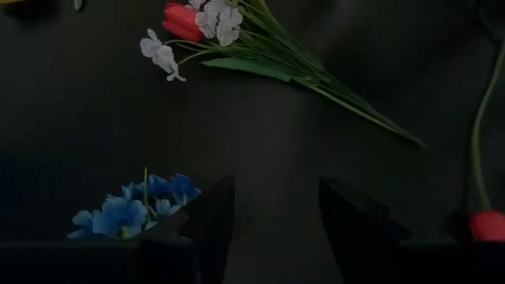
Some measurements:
<question>If this photo were placed immediately to the left of another photo, would the stem at (476, 132) be closer to the join than to this photo's outer edge?
[a] no
[b] yes</question>
<answer>[b] yes</answer>
<question>Would sliding the red tulip at (179, 24) rightward in the image start closing the horizontal gap to the stem at (476, 132)?
[a] no
[b] yes</question>
<answer>[b] yes</answer>
